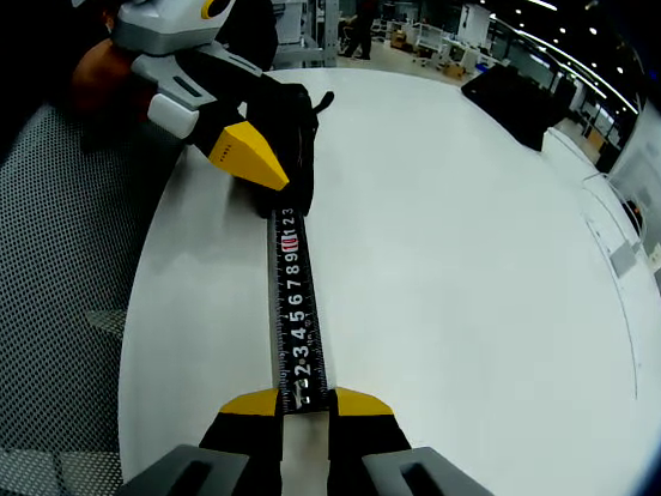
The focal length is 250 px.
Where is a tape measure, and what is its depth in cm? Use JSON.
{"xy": [302, 381], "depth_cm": 10.6}
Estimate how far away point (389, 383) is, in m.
0.12
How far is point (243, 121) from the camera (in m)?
0.14
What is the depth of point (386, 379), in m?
0.12
